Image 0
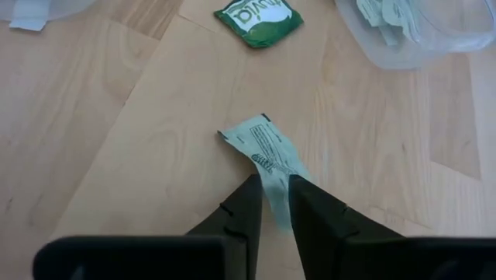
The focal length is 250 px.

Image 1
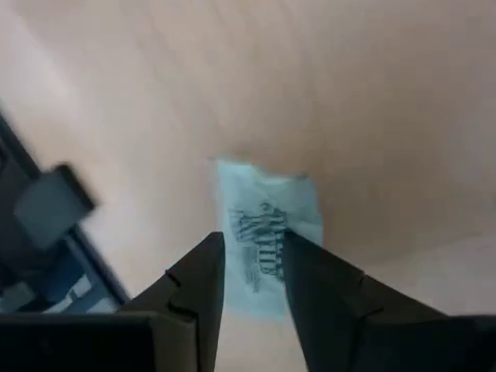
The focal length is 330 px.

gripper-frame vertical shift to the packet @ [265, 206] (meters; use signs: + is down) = -0.012
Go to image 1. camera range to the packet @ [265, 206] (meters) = 0.108
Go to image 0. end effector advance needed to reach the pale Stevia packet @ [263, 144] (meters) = 0.017
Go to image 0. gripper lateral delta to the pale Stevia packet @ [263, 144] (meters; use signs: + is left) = 0.004
